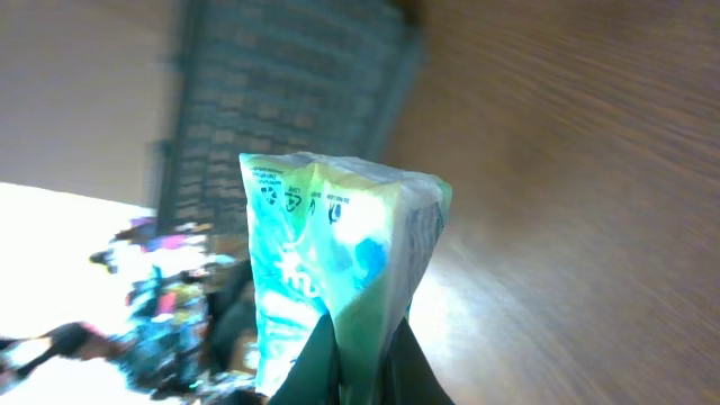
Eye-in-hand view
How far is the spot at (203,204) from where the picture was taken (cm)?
It's roughly 47.6 centimetres from the lens.

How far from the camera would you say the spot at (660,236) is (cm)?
That's 20.8 centimetres.

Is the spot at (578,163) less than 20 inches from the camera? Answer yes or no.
yes

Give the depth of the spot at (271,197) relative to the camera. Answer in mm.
Approximately 103 millimetres.

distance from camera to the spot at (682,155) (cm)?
Roughly 20.5 centimetres from the viewpoint.

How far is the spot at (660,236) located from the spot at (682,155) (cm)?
The distance is about 4.7 centimetres.

